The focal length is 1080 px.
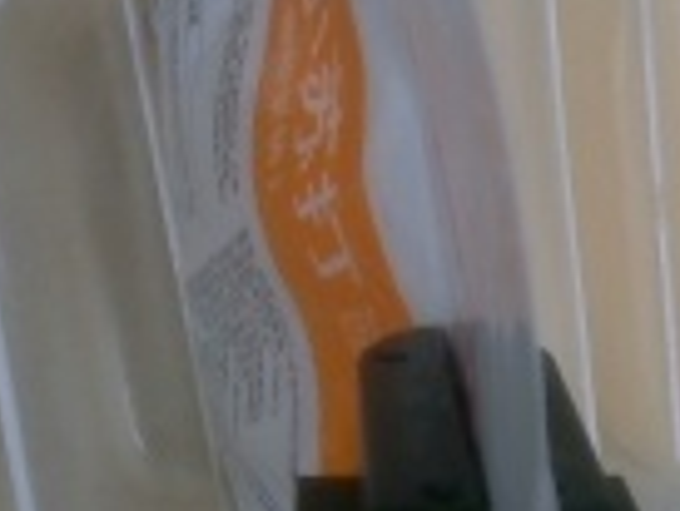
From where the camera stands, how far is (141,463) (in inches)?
11.39

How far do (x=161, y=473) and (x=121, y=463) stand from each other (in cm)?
1.1

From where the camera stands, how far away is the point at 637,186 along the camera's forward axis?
9.54 inches

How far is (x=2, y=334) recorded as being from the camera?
0.193m

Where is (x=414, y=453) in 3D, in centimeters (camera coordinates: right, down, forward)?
(0.6, 1.6, 8.7)

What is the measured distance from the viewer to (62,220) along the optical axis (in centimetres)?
27.8

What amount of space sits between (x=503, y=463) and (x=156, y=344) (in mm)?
214

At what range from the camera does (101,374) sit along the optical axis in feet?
0.934

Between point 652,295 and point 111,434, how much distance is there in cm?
14.4

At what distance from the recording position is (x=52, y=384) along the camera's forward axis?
284 millimetres

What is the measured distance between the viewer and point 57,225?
278mm

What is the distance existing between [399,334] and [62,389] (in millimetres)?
189

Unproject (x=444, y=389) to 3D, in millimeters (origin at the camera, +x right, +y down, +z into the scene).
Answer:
(9, 12, 97)

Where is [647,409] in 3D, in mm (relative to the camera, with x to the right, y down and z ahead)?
(71, 36, 248)

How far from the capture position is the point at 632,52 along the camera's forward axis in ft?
0.785

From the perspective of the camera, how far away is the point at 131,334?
0.932 ft
